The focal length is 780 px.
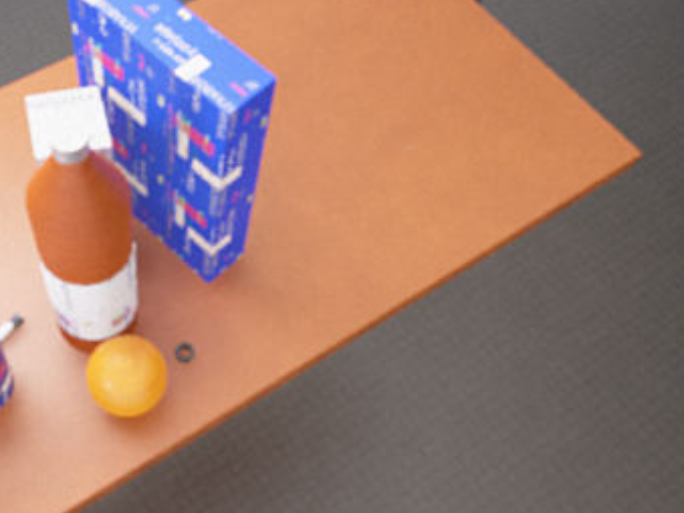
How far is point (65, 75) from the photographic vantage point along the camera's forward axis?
0.975 meters

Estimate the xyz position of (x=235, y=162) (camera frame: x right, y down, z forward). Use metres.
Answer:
(-0.096, -0.084, 0.701)

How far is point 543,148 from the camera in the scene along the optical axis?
1.059m

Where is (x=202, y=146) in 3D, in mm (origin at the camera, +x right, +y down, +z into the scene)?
(-122, -97, 685)

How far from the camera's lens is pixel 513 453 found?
169.0 centimetres

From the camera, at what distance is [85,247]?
0.612 metres

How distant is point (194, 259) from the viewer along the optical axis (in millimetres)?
849

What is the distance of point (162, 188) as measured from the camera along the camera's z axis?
79.3 cm

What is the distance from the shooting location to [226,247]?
83.4cm

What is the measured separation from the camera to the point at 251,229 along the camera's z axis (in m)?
0.914

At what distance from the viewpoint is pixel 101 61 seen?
2.336ft
